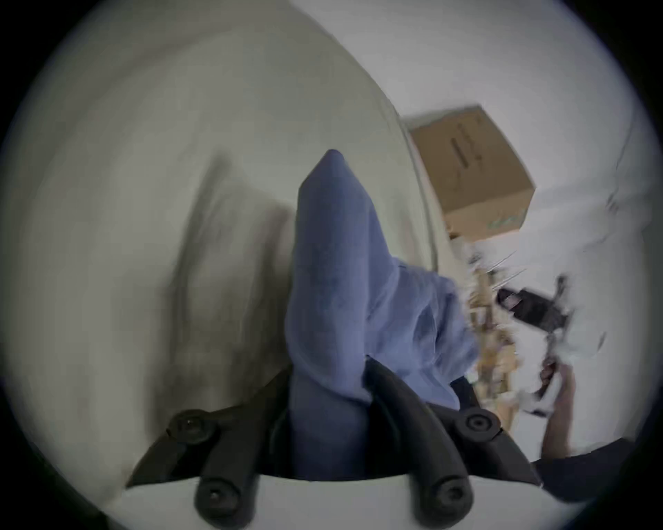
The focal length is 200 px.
What depth does the camera see the point at (x=419, y=259) at? Answer in cm. Use a full sentence.
From the look of it, the point at (x=419, y=259) is 27.4cm from the camera.
The point at (x=438, y=141) and the point at (x=357, y=170): which one is nearer to the camera? Use a full sentence.
Of the point at (x=438, y=141) and the point at (x=357, y=170), the one in front from the camera's view is the point at (x=357, y=170).
Report the point-to-point distance between the point at (x=488, y=164) and the point at (x=438, y=141). Answer in cm. Tell me briefly.
Straight-line distance, the point at (x=488, y=164) to the point at (x=438, y=141): 30.9cm.
Which one is closer to the lens, the point at (x=445, y=231) or the point at (x=287, y=168), in this image? Use a full sentence.
Looking at the point at (x=445, y=231) and the point at (x=287, y=168), what sits nearer the lens is the point at (x=287, y=168).
depth check: the point at (x=488, y=164) vs the point at (x=348, y=100), which is farther
Use a full sentence.
Between the point at (x=348, y=100) and the point at (x=488, y=164), the one that lies farther from the camera is the point at (x=488, y=164).
The point at (x=419, y=259) is how far from the point at (x=445, y=231)? Answer in cm. Use a full sentence.
Between the point at (x=445, y=231) and the point at (x=419, y=259), the distance is 51.9cm.
What's the length of the vector from the point at (x=287, y=168) to the point at (x=357, y=170)? Answer in cm. Use a full sentence.
The real-world distance between the point at (x=287, y=168) and the point at (x=357, y=170) is approximately 9.7cm.
